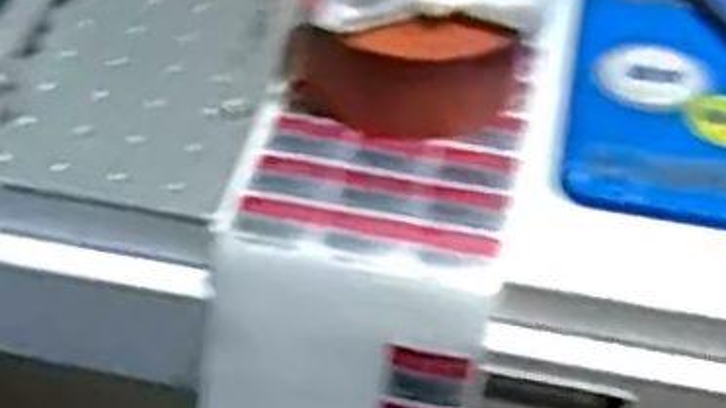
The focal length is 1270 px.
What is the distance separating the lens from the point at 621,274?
0.508m

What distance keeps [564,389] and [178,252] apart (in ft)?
0.548

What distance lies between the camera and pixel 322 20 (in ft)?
1.759

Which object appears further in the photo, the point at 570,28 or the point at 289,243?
the point at 570,28

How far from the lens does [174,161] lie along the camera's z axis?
545 millimetres

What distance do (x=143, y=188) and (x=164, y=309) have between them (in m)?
0.053

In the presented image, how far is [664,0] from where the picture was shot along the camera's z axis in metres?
0.643

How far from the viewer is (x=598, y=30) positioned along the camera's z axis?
623mm

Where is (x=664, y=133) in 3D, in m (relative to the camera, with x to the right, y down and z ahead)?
(0.131, -0.031, 0.572)

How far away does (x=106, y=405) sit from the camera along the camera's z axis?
1009mm

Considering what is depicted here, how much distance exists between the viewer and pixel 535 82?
0.598 m

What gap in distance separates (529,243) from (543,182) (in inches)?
1.48

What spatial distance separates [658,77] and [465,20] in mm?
105

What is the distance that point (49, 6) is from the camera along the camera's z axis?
0.604 meters

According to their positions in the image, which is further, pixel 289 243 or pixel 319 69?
pixel 319 69

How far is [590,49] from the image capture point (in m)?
0.614

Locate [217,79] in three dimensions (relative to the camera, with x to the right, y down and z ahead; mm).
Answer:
(-67, -57, 581)

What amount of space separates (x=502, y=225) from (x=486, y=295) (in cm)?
3.4

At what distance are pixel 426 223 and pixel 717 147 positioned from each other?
0.462 ft

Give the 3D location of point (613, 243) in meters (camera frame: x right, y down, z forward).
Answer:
(0.100, 0.016, 0.522)
